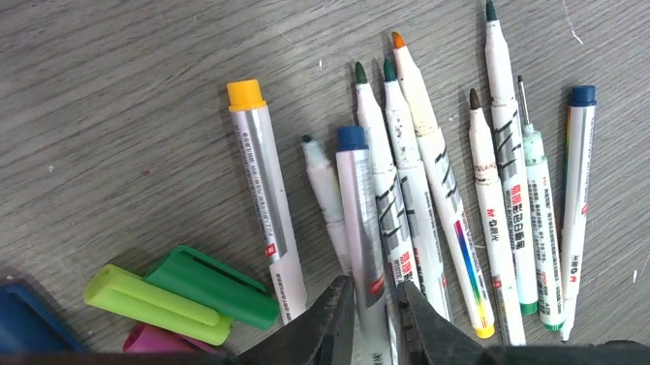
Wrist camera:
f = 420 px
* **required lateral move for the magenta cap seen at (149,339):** Left
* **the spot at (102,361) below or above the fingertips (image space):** Below
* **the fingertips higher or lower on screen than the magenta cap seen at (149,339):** Higher
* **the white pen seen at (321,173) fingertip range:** 4.3 cm
